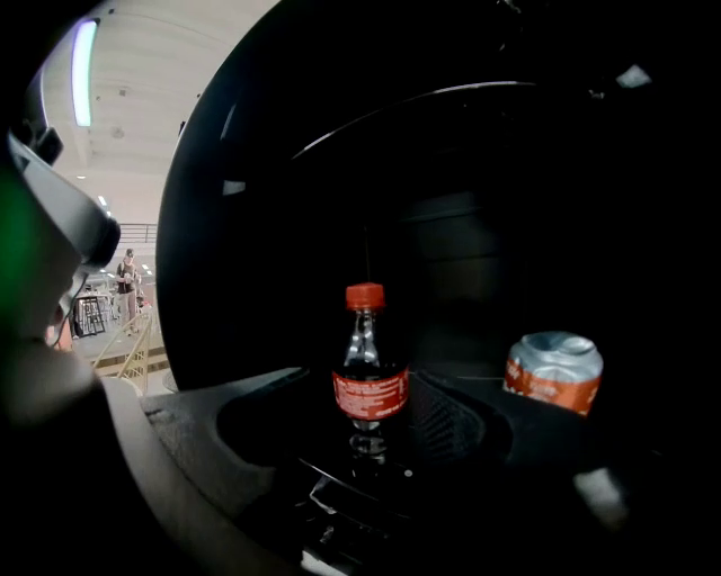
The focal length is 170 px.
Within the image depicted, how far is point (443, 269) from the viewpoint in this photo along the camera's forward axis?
0.276 meters

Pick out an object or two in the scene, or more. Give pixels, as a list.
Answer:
- can [551,374]

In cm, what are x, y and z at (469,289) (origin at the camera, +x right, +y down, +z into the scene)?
(18.0, 0.4, 25.7)

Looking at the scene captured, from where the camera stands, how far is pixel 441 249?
27.6 centimetres

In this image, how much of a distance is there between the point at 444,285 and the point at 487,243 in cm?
10.1

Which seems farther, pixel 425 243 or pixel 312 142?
pixel 425 243

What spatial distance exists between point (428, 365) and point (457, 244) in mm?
225

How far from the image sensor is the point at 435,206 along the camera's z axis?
10.79 inches

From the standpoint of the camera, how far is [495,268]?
235 mm

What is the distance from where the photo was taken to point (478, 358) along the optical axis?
0.251 metres

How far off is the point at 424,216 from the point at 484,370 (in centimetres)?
30.0

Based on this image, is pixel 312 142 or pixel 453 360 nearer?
pixel 312 142

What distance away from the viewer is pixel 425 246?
0.945ft

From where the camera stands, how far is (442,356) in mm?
281

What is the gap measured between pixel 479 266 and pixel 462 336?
125 millimetres

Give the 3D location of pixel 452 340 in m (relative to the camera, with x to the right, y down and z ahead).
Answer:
(0.160, 0.094, 0.273)

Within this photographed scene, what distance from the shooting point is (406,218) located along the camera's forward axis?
300 millimetres
